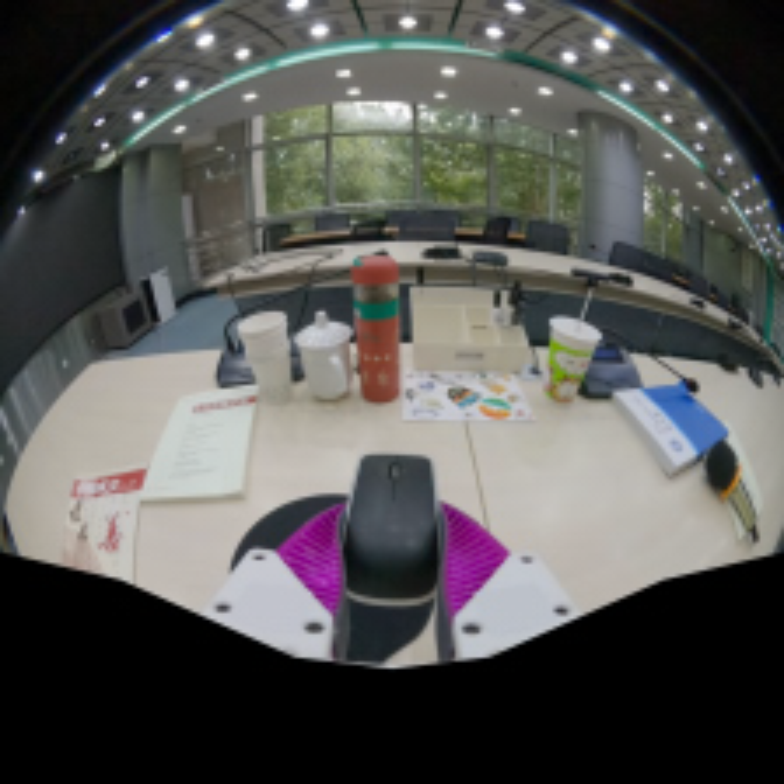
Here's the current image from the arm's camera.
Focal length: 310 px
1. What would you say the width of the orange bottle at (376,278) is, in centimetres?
5 centimetres or so.
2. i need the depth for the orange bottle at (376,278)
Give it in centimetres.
It's roughly 39 centimetres from the lens.
